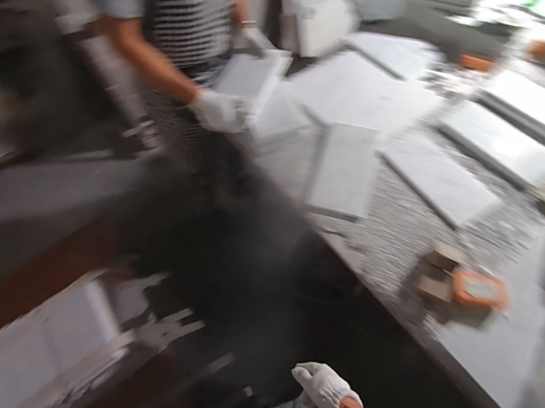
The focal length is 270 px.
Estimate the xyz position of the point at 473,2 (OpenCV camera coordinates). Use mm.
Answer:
(756, -757, 1025)

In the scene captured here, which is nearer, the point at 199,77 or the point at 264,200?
the point at 199,77

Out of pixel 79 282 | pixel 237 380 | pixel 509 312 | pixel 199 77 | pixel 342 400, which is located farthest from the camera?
pixel 237 380

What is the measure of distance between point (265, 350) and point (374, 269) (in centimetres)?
75.9

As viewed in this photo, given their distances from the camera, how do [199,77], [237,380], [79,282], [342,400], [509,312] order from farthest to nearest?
[237,380] > [79,282] > [199,77] > [509,312] > [342,400]

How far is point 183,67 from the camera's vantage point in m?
0.770

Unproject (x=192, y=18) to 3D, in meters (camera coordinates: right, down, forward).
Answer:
(-0.202, -0.467, 0.686)

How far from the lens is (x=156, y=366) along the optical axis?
3.561ft

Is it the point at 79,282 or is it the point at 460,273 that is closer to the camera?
the point at 460,273

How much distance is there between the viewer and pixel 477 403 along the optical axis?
1.764ft

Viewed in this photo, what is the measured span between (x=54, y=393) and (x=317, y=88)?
126.1 cm

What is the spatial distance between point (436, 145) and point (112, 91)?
1.675 metres

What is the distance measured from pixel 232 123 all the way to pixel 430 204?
1.976 ft

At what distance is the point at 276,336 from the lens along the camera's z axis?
1.210 m

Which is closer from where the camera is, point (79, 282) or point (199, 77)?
point (199, 77)

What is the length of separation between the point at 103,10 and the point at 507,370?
1.155 metres

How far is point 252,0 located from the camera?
5.295 ft

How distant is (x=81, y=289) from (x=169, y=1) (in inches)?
36.71

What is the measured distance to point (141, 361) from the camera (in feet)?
3.502

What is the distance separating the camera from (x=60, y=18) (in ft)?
3.754

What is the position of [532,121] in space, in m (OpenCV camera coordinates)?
(0.823, -0.262, 0.862)

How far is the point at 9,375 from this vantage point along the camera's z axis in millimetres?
818

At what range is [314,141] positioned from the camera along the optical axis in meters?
0.818
